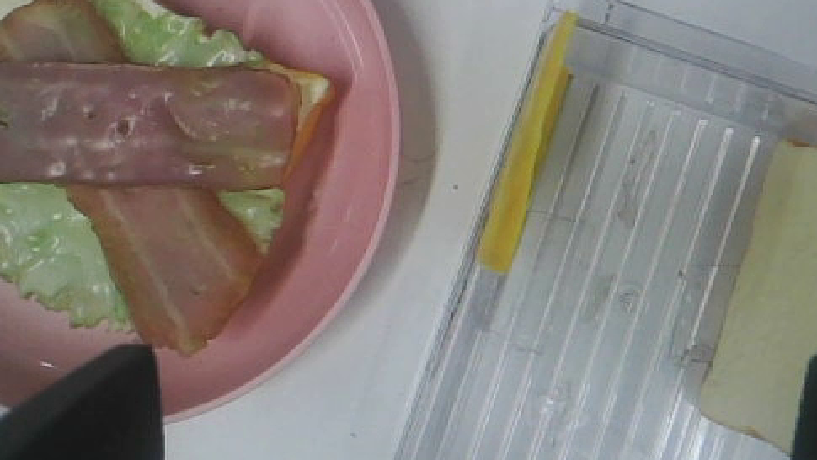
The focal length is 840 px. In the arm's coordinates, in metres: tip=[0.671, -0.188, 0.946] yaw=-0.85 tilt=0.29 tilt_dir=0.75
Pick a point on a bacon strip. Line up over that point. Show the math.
Bacon strip: at (184, 260)
Going straight down, the gripper lands at: (478, 262)
Error right in the picture: about -0.102 m
Error up in the picture: about -0.007 m
Picture right, in the arm's axes = (cos(yaw), sin(yaw)) = (cos(-0.85), sin(-0.85)) = (0.660, -0.751)
Picture up, in the arm's axes = (-sin(yaw), cos(yaw)) = (0.751, 0.660)
Move = error right * picture right + error up * picture up = -0.102 * (0.660, -0.751) + (-0.007) * (0.751, 0.660) = (-0.073, 0.072) m
Target = tip + move = (0.671, -0.188) + (-0.073, 0.072) = (0.598, -0.116) m
Length of the move = sqrt((-0.073)^2 + 0.072^2) = 0.103 m
Already lined up (within 0.02 m)? 0.103 >= 0.02, so no
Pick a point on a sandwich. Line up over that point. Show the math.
Sandwich: at (127, 145)
Going straight down, the gripper lands at: (478, 262)
Error right in the picture: about -0.121 m
Error up in the picture: about 0.033 m
Picture right, in the arm's axes = (cos(yaw), sin(yaw)) = (cos(-0.85), sin(-0.85)) = (0.660, -0.751)
Picture up, in the arm's axes = (-sin(yaw), cos(yaw)) = (0.751, 0.660)
Move = error right * picture right + error up * picture up = -0.121 * (0.660, -0.751) + 0.033 * (0.751, 0.660) = (-0.055, 0.113) m
Target = tip + move = (0.671, -0.188) + (-0.055, 0.113) = (0.616, -0.075) m
Length of the move = sqrt((-0.055)^2 + 0.113^2) = 0.126 m
Already lined up (within 0.02 m)? 0.126 >= 0.02, so no
